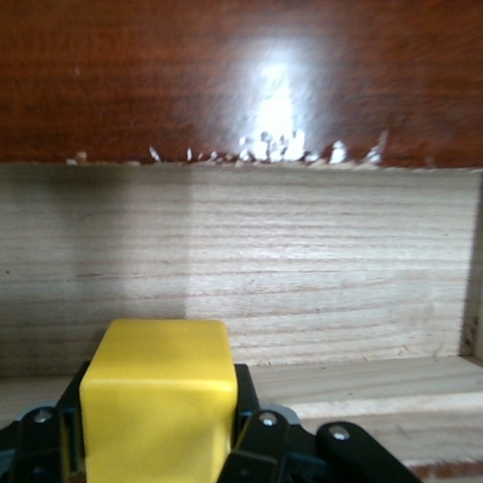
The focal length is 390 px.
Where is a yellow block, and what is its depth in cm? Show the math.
Location: (158, 391)
Opposite edges: (81, 400), (235, 400)
Apparent span = 235 - 81 = 154 px
Physical span ≈ 4.9 cm
Depth = focal length * physical span / apparent span = 390 * 4.9 / 154 = 12.4 cm
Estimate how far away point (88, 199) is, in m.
0.198
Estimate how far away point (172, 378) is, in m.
0.124
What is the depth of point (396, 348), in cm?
23.2
